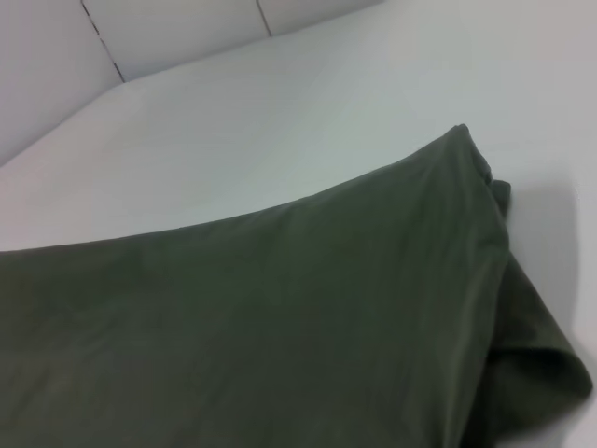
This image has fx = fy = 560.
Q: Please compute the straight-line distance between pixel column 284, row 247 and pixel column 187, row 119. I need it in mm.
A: 467
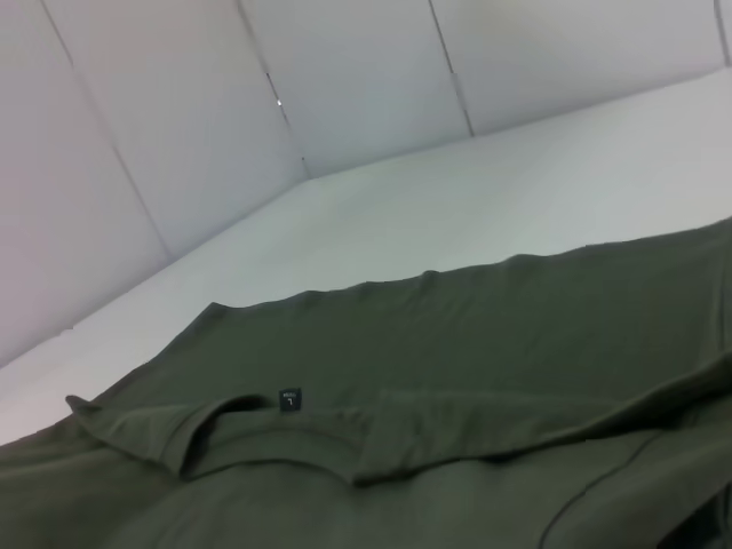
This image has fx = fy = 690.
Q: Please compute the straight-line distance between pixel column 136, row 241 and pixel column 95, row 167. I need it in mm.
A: 129
